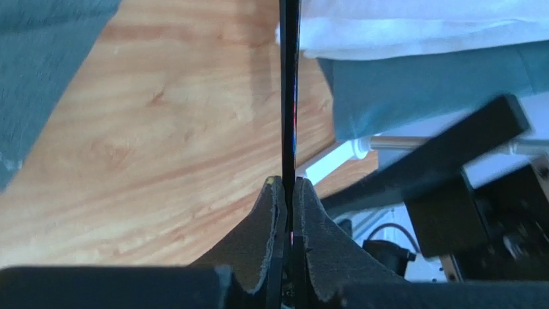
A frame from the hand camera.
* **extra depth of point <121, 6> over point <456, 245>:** 5.6 in.
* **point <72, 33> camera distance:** 12.5 in.
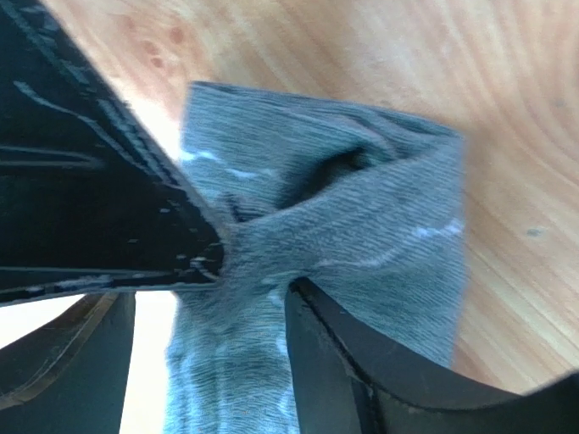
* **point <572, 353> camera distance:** 6.5 in.
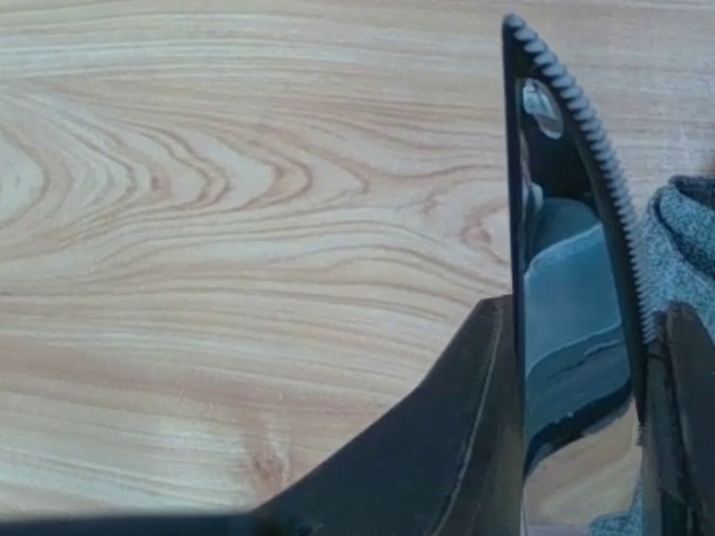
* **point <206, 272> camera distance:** 13.1 in.
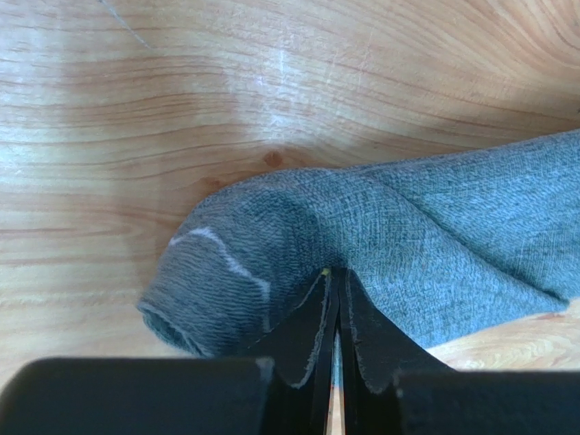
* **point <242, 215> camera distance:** 4.7 in.
